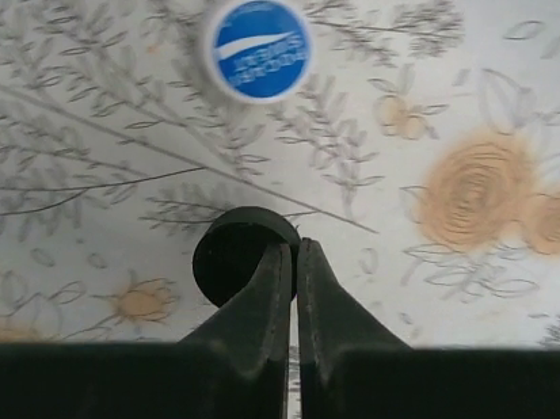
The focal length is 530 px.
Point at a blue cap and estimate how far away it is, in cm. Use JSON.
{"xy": [256, 37], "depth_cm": 13.3}
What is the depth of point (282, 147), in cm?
16.3
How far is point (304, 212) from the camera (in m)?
0.174
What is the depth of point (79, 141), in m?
0.148
